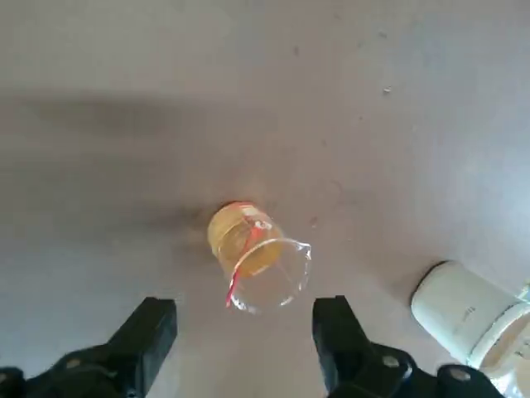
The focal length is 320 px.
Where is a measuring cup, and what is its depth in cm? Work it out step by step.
Pixel: (263, 263)
Edges: (248, 202), (277, 306)
Size in pixels = √((277 - 248)² + (306 - 202)²) = 108 px
Real size ≈ 10.9 cm
Depth = focal length × real size / size in pixels = 320 × 10.9 / 108 = 32.3 cm
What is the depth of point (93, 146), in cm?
27.3
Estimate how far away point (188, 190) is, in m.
0.321
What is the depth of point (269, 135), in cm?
33.2
